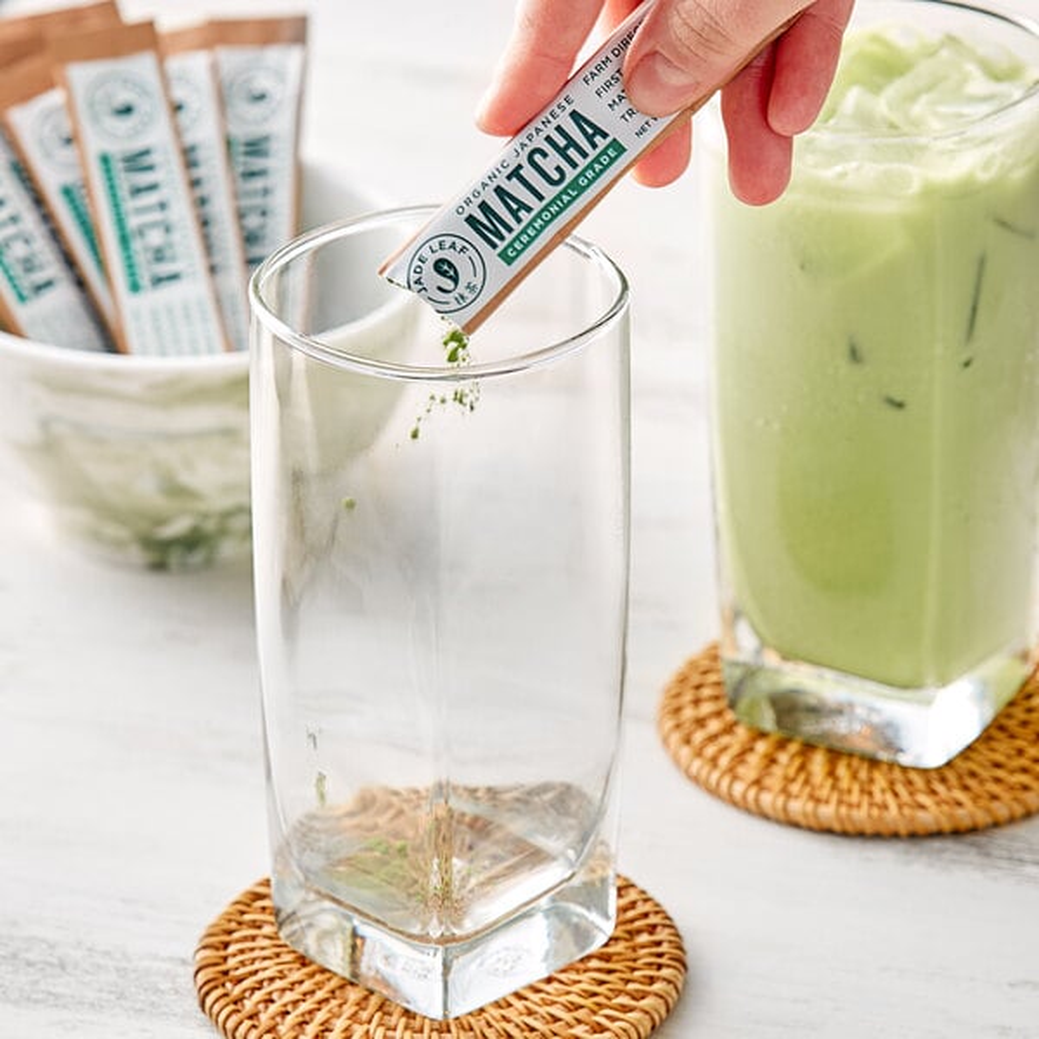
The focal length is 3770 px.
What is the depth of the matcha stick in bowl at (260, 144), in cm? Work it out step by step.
Opposite edges: (249, 19), (249, 274)
True span ≈ 6.6 cm
Span in the image = 274 - 19 = 255 px
Depth = focal length · true span / span in the image = 3770 · 6.6 / 255 = 97.6 cm
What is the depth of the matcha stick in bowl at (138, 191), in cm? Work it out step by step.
Opposite edges: (102, 29), (178, 357)
True span ≈ 8.4 cm
Span in the image = √((178 - 102)² + (357 - 29)²) = 337 px
Depth = focal length · true span / span in the image = 3770 · 8.4 / 337 = 94.0 cm
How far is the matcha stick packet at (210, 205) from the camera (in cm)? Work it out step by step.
Opposite edges: (183, 28), (234, 352)
True span ≈ 8.3 cm
Span in the image = √((234 - 183)² + (352 - 28)²) = 328 px
Depth = focal length · true span / span in the image = 3770 · 8.3 / 328 = 95.4 cm
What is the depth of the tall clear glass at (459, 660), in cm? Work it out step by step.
Opposite edges: (429, 208), (429, 1017)
True span ≈ 15.9 cm
Span in the image = 1017 - 208 = 809 px
Depth = focal length · true span / span in the image = 3770 · 15.9 / 809 = 74.1 cm
